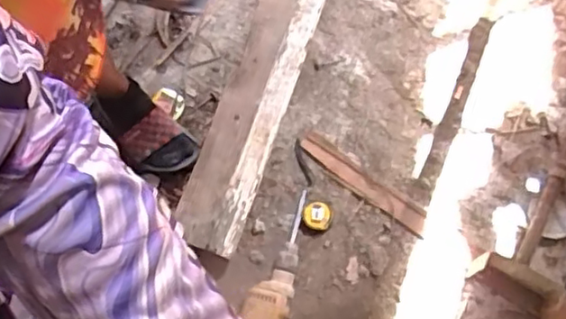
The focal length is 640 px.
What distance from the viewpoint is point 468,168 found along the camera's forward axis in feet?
4.188

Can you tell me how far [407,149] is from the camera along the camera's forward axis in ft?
4.193

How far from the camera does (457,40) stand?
4.440ft

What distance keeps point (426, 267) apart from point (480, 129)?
12.01 inches

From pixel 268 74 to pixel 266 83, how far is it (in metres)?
0.018

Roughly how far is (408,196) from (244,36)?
46.9cm

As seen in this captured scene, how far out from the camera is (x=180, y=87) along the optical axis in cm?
131.5

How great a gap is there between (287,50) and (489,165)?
464 mm

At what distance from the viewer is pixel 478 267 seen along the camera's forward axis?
46.75 inches

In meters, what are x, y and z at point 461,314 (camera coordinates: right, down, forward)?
(0.336, 0.290, 1.202)

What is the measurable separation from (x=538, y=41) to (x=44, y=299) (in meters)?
1.280

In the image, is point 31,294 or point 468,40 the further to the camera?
point 468,40

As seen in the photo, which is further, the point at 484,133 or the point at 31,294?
the point at 484,133

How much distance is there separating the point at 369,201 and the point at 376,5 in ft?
1.395

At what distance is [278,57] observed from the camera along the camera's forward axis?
1248mm

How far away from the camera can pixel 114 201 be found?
0.935 feet

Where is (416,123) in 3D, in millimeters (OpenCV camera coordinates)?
(271, -72, 1301)

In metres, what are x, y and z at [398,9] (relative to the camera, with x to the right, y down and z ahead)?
(0.246, -0.319, 1.367)

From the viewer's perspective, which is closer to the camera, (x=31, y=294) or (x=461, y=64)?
(x=31, y=294)

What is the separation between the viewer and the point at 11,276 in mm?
293

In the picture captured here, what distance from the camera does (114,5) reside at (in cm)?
134.6
